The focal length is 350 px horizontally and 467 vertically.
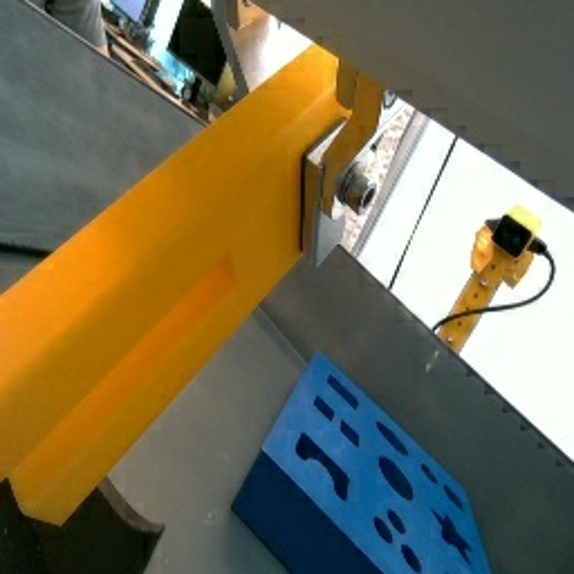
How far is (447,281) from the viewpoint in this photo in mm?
642

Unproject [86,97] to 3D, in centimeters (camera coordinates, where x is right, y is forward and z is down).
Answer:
(-23.2, 41.4, -17.0)

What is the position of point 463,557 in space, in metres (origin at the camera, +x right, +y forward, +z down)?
(0.176, 0.335, 0.196)

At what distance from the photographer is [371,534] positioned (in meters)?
0.27

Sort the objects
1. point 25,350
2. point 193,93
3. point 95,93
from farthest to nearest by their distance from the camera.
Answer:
point 193,93 → point 95,93 → point 25,350

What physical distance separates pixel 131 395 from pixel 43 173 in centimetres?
34.0

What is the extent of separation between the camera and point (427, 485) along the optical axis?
1.269 feet

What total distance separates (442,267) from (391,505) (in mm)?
427

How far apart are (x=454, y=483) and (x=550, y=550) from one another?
0.387 ft

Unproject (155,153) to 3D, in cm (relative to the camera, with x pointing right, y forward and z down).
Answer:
(-17.9, 49.9, -14.3)

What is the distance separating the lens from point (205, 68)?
293.3cm

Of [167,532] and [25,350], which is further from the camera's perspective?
[167,532]

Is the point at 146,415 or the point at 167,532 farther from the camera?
the point at 167,532

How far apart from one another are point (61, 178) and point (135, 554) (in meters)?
0.34

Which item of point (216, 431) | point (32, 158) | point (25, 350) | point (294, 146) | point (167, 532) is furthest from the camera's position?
point (32, 158)

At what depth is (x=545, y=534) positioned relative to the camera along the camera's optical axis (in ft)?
1.38

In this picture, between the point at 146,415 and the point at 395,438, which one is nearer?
the point at 146,415

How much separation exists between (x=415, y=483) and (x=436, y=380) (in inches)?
6.08

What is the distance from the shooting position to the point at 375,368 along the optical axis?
52.9cm

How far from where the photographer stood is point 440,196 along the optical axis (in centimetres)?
64.0

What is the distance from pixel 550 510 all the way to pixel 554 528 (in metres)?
0.01

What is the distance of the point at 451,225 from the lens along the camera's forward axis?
642 millimetres

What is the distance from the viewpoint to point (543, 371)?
59.7cm
